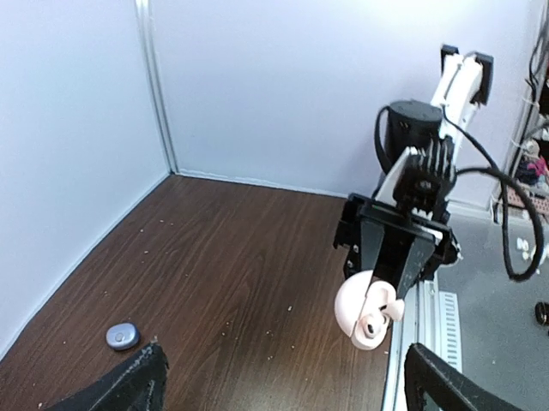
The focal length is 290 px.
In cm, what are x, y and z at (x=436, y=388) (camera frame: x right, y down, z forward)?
(4.6, 5.2, 6.7)

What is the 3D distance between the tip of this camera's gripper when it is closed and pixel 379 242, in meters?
0.14

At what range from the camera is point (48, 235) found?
1.687 ft

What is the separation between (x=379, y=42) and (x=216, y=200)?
1.874 ft

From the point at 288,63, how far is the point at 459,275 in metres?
0.62

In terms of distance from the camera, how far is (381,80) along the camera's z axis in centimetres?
59.8

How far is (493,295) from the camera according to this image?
46.2 cm

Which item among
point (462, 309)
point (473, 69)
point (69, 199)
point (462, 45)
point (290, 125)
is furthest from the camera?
point (290, 125)

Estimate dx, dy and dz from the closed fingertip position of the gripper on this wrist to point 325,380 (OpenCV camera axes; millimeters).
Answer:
(64, 197, 289)

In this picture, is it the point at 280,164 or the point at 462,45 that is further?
the point at 280,164

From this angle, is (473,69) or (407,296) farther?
(407,296)

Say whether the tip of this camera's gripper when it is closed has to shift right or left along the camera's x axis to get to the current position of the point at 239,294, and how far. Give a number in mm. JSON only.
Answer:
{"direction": "left", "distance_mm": 79}

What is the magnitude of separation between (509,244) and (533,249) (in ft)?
0.24

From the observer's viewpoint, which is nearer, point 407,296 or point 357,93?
point 407,296

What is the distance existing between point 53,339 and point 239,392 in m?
0.40

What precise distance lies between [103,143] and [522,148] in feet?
3.53

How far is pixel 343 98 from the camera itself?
0.66 m

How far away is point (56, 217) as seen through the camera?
0.53 meters

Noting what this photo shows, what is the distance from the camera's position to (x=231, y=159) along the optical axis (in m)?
0.87

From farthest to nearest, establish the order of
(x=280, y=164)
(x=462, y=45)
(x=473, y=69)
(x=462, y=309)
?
(x=280, y=164)
(x=462, y=45)
(x=462, y=309)
(x=473, y=69)

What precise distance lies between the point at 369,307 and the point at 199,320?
384mm

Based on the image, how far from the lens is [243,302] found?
1.663 ft

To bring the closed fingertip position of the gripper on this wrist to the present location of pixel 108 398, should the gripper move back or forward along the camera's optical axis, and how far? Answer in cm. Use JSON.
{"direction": "back", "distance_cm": 3.7}

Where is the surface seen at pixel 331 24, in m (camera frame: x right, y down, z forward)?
(0.113, -0.431, 0.553)

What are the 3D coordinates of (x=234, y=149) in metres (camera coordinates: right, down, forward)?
(-0.141, -0.194, 0.843)

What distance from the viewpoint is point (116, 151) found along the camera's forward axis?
27.39 inches

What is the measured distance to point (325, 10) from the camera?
0.54m
